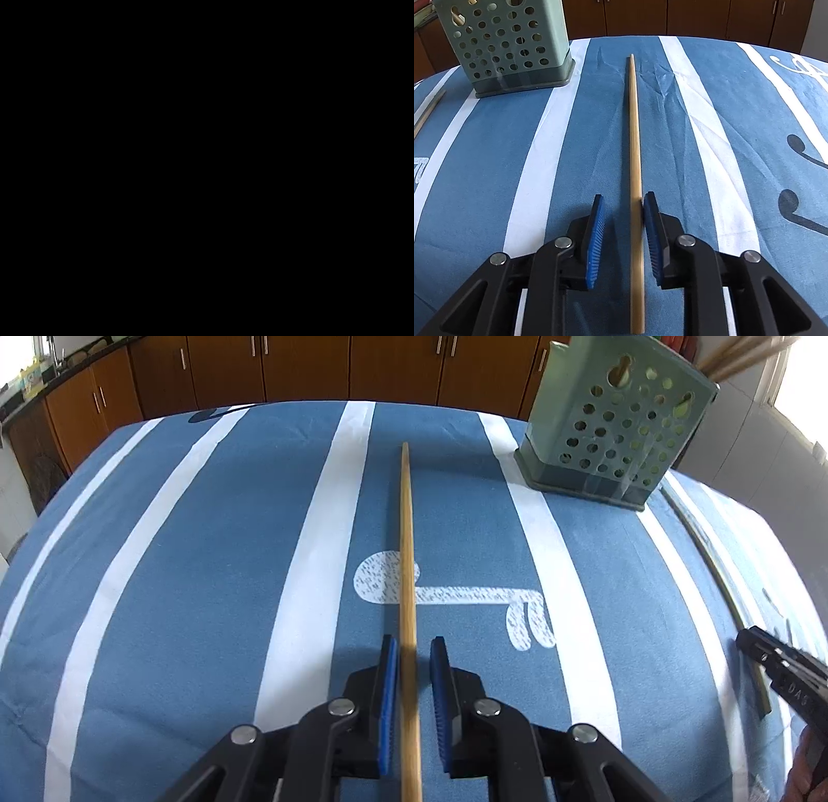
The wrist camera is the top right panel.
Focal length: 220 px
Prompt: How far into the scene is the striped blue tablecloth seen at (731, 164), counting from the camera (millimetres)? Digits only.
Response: 147

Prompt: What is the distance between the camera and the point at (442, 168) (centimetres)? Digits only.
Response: 16.0

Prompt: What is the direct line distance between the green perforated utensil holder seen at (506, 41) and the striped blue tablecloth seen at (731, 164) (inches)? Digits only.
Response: 9.2

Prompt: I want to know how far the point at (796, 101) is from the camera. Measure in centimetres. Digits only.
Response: 19.0

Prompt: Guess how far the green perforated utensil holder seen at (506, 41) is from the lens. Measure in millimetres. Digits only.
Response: 167

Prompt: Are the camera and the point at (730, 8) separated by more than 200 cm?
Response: no

